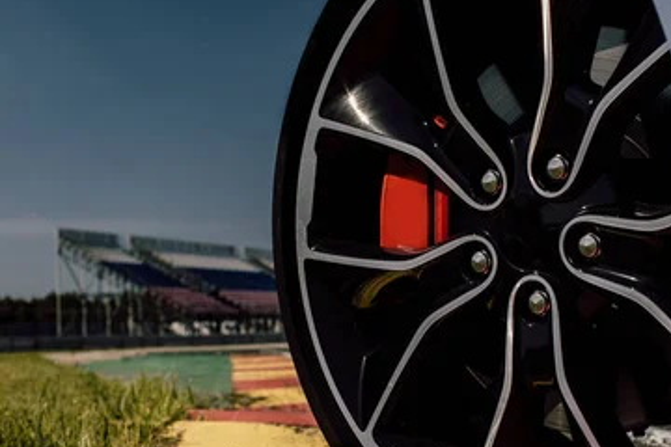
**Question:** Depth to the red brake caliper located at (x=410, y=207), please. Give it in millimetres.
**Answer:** 897

